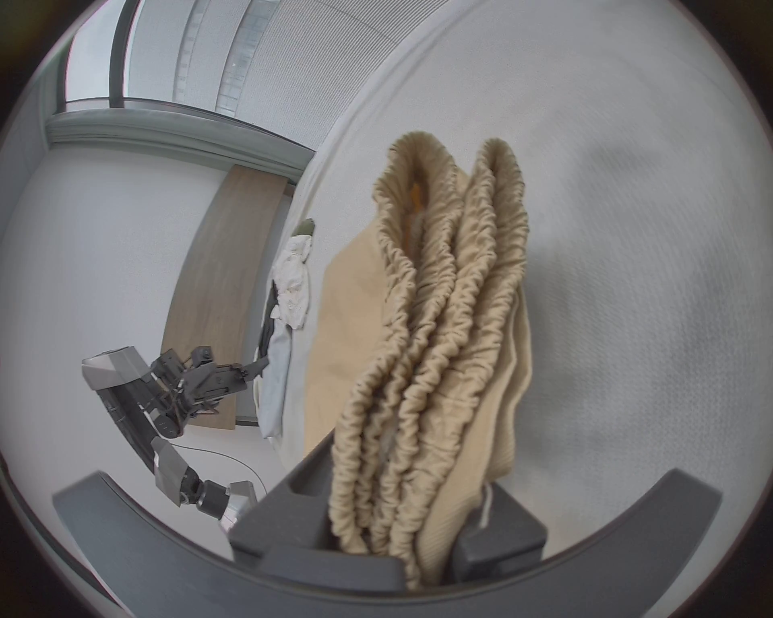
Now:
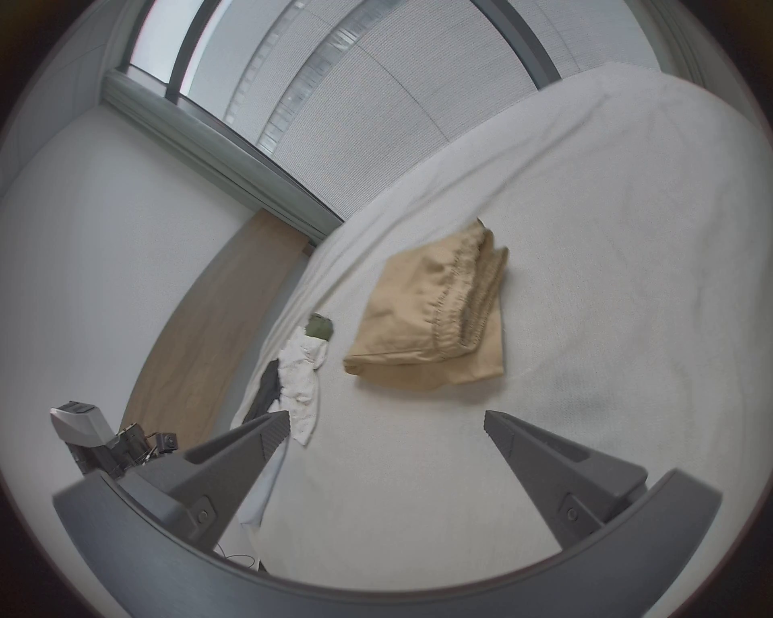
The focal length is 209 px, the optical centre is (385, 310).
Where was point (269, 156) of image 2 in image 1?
[229, 117]
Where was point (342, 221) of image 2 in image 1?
[314, 152]
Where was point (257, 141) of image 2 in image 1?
[215, 109]
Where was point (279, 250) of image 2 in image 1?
[261, 198]
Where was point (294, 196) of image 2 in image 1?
[262, 142]
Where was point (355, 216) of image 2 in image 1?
[325, 141]
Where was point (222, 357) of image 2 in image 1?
[231, 307]
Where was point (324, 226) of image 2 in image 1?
[299, 162]
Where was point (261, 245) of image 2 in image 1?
[243, 197]
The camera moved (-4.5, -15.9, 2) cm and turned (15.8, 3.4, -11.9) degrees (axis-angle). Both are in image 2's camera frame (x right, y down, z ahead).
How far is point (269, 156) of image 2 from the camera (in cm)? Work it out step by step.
Same point in image 1: (229, 117)
Lens distortion: too large to triangulate
Depth ≈ 100.3 cm
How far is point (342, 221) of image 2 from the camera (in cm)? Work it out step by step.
Same point in image 1: (314, 152)
Lens distortion: too large to triangulate
Depth ≈ 128.8 cm
